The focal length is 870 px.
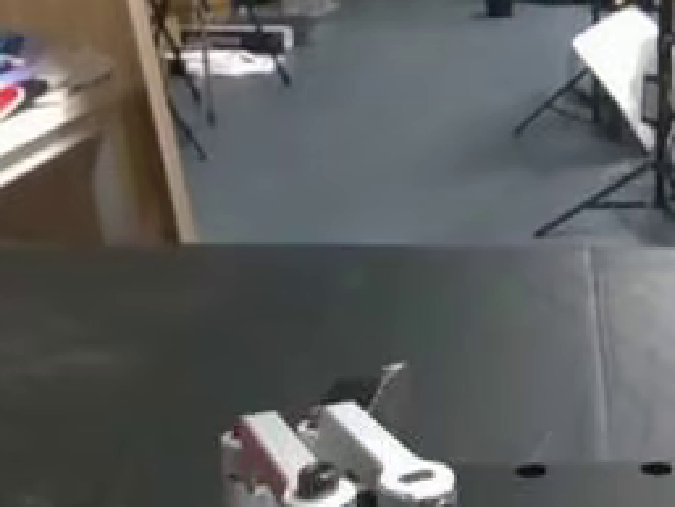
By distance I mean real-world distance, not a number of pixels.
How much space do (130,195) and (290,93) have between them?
3.066m

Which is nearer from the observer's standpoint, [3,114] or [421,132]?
[3,114]

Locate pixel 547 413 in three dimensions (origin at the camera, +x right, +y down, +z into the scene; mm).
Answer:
(111, 85, 452)

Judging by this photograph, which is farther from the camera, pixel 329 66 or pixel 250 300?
pixel 329 66

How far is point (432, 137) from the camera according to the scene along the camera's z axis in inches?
137.65

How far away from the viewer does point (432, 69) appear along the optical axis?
14.771ft

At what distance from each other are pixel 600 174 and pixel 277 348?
2565mm

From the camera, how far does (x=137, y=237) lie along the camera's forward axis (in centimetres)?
140.6

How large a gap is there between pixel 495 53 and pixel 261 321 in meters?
4.431

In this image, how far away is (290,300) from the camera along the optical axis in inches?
23.83

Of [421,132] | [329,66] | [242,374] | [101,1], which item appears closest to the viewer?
[242,374]

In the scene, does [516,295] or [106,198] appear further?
[106,198]

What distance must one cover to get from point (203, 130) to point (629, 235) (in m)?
2.119

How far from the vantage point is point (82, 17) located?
1.562 metres

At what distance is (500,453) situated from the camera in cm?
43.1

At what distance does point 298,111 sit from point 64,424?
361.9 cm

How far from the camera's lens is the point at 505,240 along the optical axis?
99.99 inches

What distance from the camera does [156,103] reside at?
116.5 centimetres

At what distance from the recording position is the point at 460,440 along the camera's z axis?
44.5 centimetres

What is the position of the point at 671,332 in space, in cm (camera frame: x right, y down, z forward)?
(20.0, 4.9, 49.9)

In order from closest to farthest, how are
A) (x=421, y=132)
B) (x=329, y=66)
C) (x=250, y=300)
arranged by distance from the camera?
1. (x=250, y=300)
2. (x=421, y=132)
3. (x=329, y=66)

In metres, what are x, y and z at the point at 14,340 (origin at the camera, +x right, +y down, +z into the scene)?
(-0.196, 0.052, 0.605)

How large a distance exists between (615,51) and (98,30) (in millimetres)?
2180
